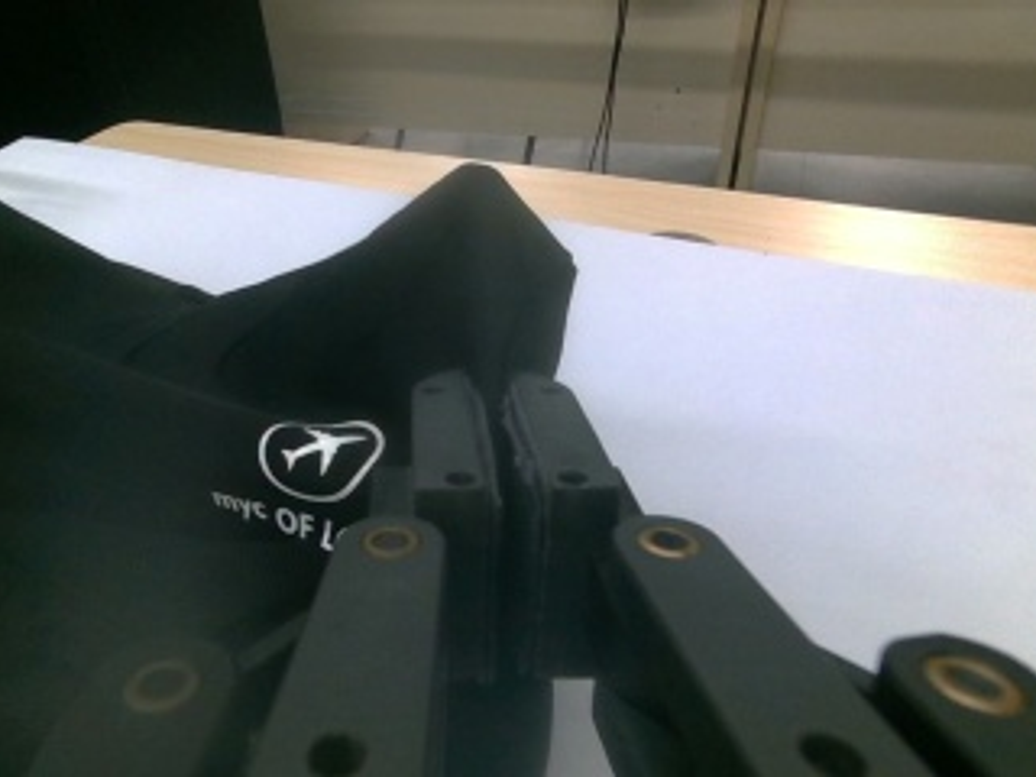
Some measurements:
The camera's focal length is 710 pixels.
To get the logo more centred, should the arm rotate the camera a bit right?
No

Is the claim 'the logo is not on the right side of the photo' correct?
Yes

